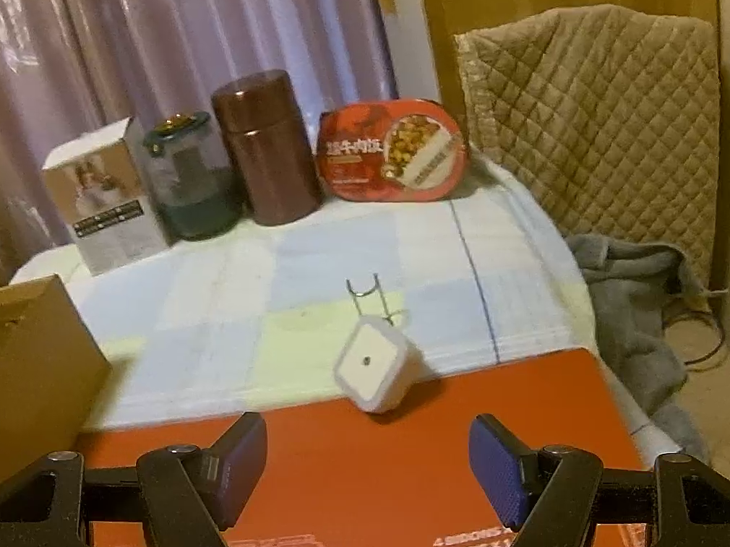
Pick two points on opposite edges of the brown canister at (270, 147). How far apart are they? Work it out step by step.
Real size ≈ 10.3 cm
Endpoints: (233, 160), (307, 136)
Size in the image = √((307 - 233)² + (160 - 136)²) = 78 px
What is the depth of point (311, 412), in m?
0.440
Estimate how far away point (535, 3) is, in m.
0.660
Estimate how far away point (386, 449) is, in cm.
39.1
